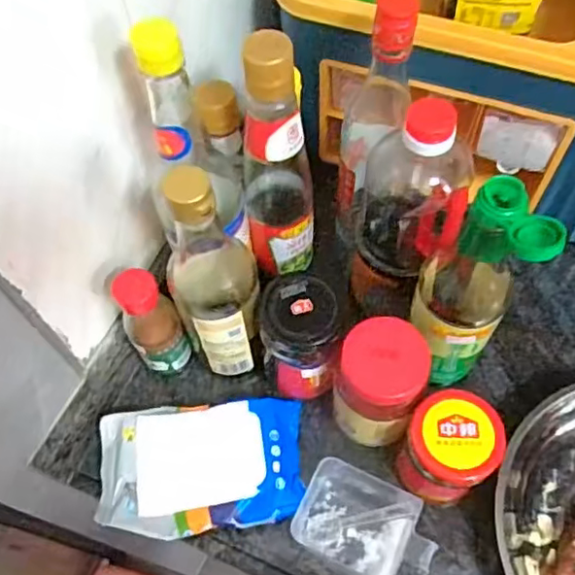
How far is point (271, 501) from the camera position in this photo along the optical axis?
0.48m

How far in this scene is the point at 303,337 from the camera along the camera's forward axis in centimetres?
47.6

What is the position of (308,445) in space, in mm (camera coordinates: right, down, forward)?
(19, 140, 539)

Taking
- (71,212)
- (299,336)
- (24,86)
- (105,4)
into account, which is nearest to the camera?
(24,86)

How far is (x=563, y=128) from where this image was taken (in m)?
0.50

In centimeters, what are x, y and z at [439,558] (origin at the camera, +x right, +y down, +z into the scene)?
(12.3, 21.8, 48.8)

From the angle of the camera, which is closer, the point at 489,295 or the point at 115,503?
the point at 489,295

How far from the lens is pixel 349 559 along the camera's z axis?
481 millimetres

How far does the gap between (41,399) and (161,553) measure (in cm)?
88.9

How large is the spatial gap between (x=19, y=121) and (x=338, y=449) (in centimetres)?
36.1

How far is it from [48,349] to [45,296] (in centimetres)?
4.9

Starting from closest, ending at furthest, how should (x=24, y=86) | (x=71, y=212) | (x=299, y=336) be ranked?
(x=24, y=86) < (x=71, y=212) < (x=299, y=336)

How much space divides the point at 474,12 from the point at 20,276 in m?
0.41

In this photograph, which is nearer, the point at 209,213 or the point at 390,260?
the point at 209,213

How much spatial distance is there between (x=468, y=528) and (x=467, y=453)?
0.11m

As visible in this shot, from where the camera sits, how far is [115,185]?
0.46m

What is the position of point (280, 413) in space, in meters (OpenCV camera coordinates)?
(-0.006, 0.108, 0.523)

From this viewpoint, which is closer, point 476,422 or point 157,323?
point 476,422

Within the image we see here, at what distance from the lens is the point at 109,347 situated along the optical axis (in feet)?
1.75

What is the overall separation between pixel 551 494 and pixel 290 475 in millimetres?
220

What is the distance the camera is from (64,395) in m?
0.50

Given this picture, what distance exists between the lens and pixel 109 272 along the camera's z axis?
1.646ft

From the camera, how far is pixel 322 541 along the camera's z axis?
0.49m
